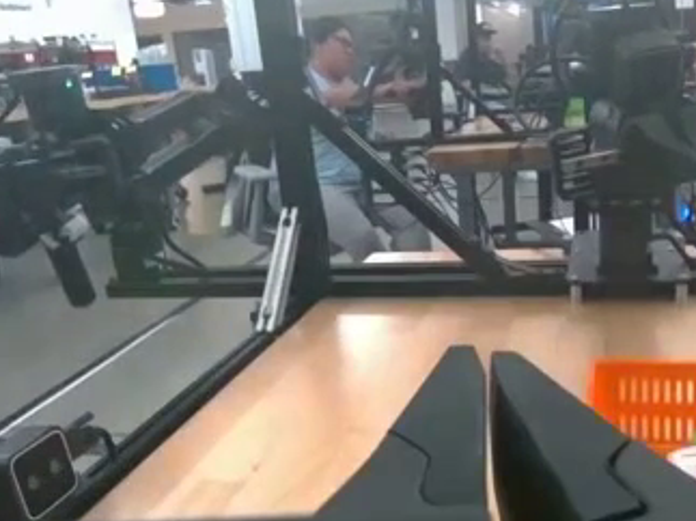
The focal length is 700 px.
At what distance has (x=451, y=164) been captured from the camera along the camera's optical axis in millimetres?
2006

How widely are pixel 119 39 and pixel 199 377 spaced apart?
187.41 inches

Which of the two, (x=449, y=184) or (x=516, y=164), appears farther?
(x=449, y=184)

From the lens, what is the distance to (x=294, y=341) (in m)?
0.71

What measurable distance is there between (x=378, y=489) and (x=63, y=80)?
0.82 metres

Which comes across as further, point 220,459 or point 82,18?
point 82,18

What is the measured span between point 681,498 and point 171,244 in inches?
36.11

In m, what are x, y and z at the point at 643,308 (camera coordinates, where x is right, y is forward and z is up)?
(0.295, 0.670, -0.048)

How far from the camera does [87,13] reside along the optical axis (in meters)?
4.74

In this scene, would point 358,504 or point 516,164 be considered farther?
point 516,164

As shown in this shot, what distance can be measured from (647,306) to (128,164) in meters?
0.63

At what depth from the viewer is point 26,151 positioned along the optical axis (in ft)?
2.50

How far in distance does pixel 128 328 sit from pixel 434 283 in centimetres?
290.8

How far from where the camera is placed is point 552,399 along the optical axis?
8.3cm

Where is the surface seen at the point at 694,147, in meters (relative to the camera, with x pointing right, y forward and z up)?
(0.260, 0.498, 0.085)

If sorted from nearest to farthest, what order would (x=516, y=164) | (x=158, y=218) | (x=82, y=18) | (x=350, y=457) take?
(x=350, y=457) → (x=158, y=218) → (x=516, y=164) → (x=82, y=18)

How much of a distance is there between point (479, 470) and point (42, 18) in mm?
5030

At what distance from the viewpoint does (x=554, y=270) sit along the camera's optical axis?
75.3cm

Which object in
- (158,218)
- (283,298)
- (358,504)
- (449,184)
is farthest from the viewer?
(449,184)

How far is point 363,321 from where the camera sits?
0.74 m

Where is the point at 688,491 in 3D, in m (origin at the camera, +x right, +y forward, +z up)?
(0.032, 0.061, -0.022)

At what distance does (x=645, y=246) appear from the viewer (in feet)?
2.29

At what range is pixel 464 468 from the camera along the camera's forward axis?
0.221 ft
